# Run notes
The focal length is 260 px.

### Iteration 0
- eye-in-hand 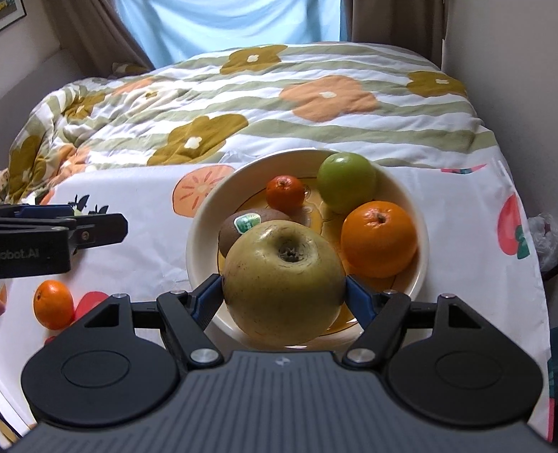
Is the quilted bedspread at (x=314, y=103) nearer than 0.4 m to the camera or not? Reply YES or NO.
NO
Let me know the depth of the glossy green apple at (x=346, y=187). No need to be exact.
roughly 0.22 m

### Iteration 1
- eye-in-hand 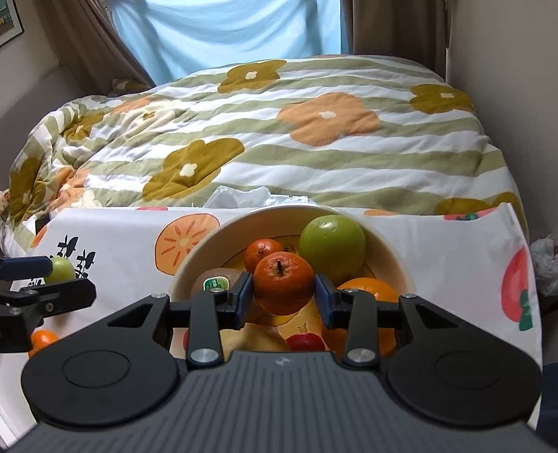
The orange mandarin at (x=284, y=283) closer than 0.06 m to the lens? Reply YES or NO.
NO
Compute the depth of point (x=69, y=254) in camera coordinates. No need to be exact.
roughly 0.30 m
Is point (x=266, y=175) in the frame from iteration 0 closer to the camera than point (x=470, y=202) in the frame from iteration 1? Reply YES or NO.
YES
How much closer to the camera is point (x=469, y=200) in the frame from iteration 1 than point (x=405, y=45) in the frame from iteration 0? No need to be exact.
0.54 m
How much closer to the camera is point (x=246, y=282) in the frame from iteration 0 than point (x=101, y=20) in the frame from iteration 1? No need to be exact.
0.78 m
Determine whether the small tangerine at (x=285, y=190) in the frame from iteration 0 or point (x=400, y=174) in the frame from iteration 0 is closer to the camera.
the small tangerine at (x=285, y=190) in the frame from iteration 0
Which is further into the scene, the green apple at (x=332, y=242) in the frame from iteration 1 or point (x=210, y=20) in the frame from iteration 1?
point (x=210, y=20) in the frame from iteration 1
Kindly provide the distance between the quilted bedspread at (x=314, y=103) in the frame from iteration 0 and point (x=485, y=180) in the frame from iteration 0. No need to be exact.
roughly 0.55 m
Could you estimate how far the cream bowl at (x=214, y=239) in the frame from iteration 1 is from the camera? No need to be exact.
roughly 0.24 m
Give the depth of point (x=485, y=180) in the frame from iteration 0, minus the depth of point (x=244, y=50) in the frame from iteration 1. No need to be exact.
-0.97 m
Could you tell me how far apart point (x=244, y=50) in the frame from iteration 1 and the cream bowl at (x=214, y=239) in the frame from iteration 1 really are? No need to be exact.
roughly 1.36 m
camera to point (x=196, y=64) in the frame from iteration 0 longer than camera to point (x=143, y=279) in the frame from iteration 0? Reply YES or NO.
YES
